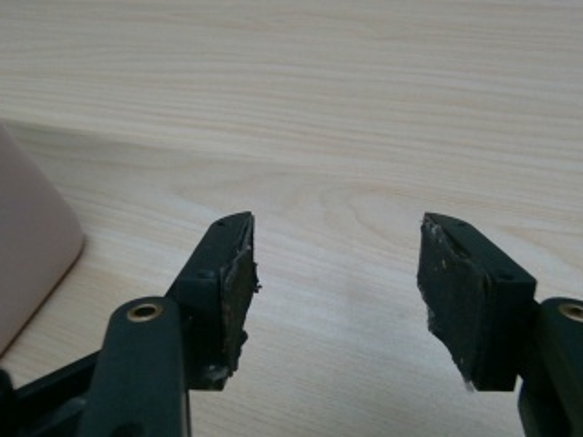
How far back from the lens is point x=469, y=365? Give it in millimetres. Point x=469, y=365 sits 75 millimetres from the camera.
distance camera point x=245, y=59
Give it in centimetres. The estimated depth of point x=245, y=59 from the camera is 28.1 centimetres.
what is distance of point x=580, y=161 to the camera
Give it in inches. The camera sees point x=580, y=161 at a depth of 7.2 inches.
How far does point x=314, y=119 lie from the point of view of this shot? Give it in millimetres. The estimated depth of point x=314, y=119 from the camera is 229 millimetres.
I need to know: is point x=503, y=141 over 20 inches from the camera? nope
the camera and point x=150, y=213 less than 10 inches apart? yep
